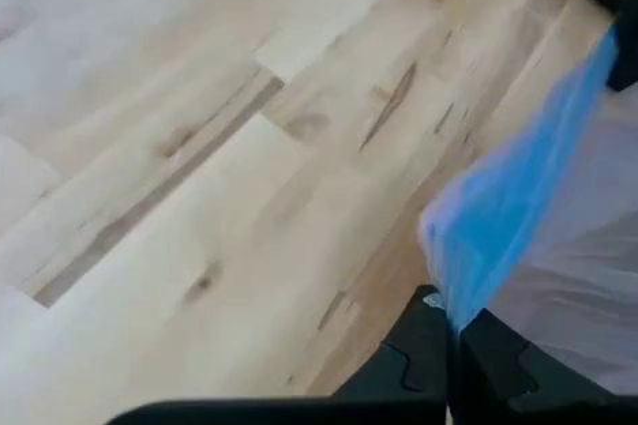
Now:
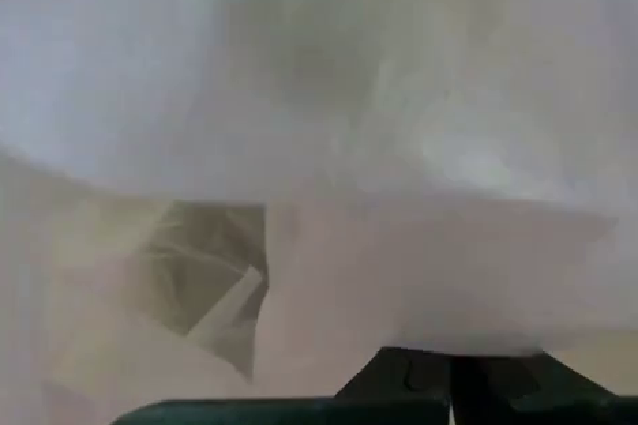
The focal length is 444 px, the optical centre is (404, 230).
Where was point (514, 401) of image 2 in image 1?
on the gripper
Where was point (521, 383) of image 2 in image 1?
on the gripper
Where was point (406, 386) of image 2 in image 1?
on the gripper
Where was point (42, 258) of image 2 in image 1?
out of view
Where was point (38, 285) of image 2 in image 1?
out of view
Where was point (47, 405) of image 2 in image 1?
out of view
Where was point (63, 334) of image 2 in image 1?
out of view
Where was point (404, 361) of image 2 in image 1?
on the gripper
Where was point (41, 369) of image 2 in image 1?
out of view
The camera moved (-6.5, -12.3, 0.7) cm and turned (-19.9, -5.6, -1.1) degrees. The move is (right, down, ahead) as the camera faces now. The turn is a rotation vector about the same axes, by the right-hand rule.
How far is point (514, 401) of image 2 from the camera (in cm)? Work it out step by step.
Same point in image 1: it moves with the camera, so can't triangulate
Depth by eye: about 5.7 cm
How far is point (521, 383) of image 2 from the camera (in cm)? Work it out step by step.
Same point in image 1: it moves with the camera, so can't triangulate
Depth by eye: about 6.1 cm
